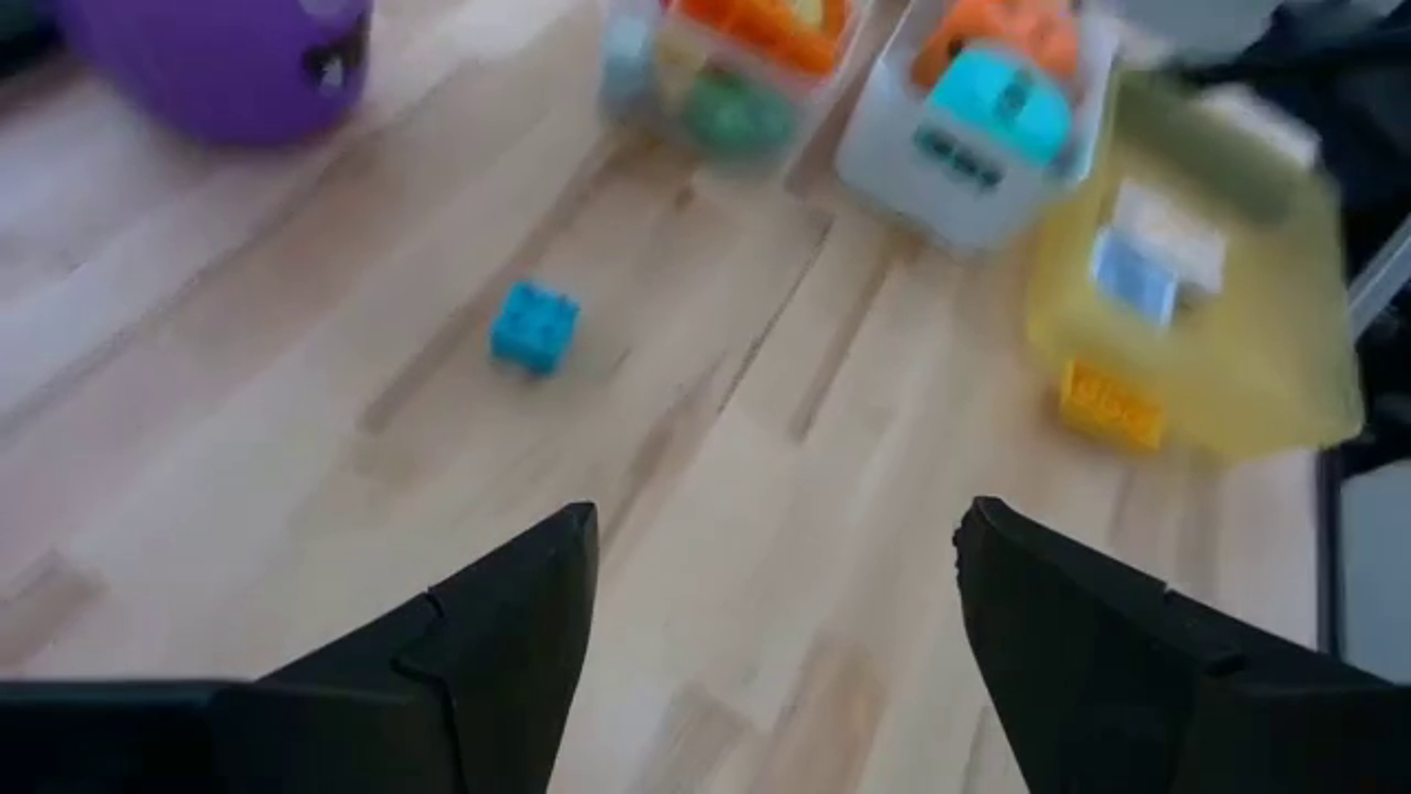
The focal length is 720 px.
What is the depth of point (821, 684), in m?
0.31
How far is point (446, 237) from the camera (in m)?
0.36
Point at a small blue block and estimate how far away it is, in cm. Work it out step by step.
Position in the image: (532, 331)
Opposite edges: (520, 363), (549, 292)
Size in the image = sqrt((549 - 520)**2 + (363 - 292)**2) = 77 px
Real size ~ 3.6 cm
Distance from the camera = focal length * real size / size in the image = 720 * 3.6 / 77 = 33.7 cm
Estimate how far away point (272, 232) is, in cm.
33.1
